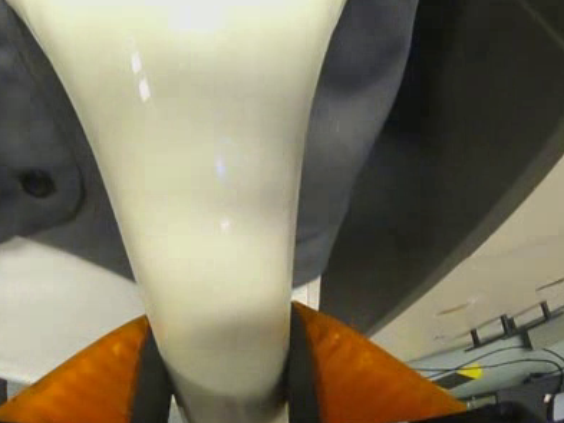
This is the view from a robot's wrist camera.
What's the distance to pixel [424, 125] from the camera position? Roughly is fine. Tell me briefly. Approximately 213 mm.
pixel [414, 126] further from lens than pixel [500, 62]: Yes
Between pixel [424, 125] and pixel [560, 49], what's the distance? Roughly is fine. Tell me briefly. About 93 mm apart.
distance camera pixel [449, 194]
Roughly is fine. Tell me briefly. 214 mm or so.
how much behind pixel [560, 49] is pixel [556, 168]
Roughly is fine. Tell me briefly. About 40 mm further away.
